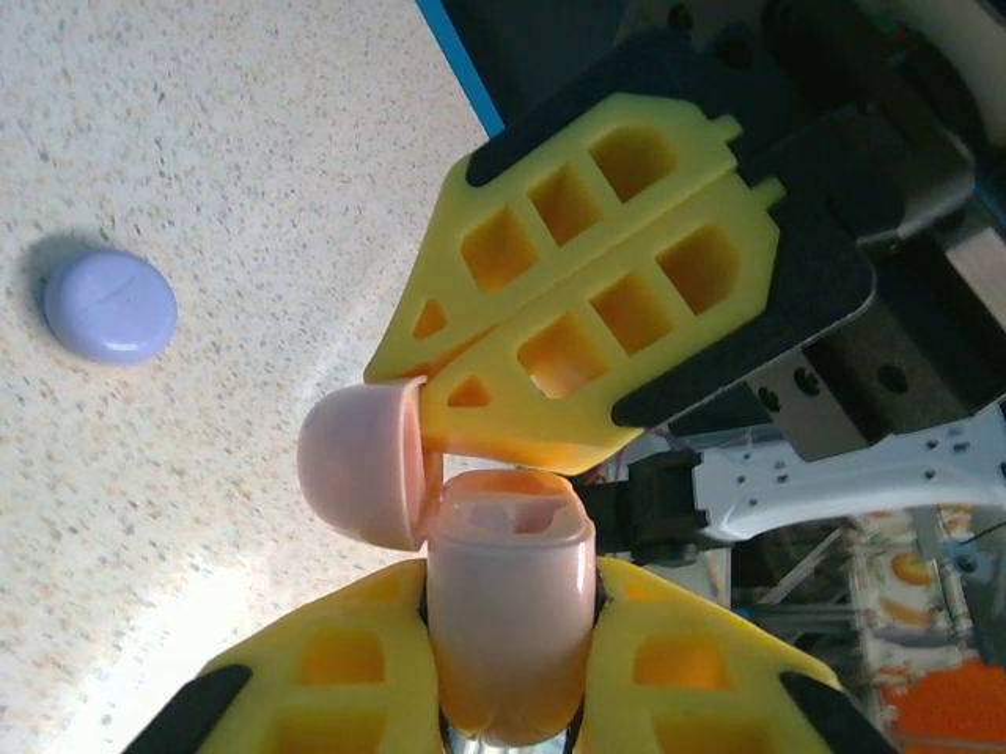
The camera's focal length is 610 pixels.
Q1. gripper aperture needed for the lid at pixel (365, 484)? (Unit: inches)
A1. Somewhere near 0.6 inches.

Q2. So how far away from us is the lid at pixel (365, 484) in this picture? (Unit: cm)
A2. I'd say 7.4 centimetres.

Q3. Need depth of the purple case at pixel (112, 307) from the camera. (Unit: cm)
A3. Roughly 24.5 centimetres.

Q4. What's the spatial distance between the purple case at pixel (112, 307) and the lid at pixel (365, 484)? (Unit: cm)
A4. roughly 22.6 centimetres

